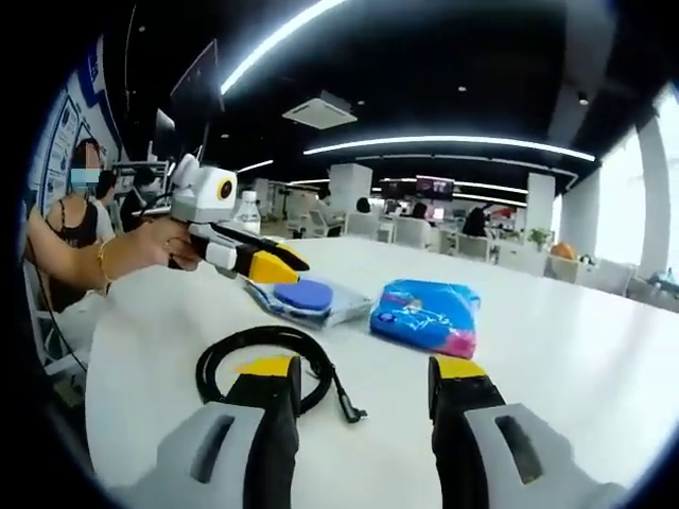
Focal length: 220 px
**What depth does the camera see point (306, 100) at? Roughly is fine.**
Approximately 9 ft.

**Report the depth value at point (237, 84). Roughly is fine.**
Approximately 7 ft.

**How distant is point (502, 109) from point (306, 100)? Roughly is fine.**
Approximately 10 ft.

**How far does point (227, 87) lie from the point of view of this shot? Roughly is fine.**
Approximately 7 ft.

**How far back is point (502, 109) relative to point (237, 348), as seen by the camera? Roughly is fine.**
Approximately 7 ft.

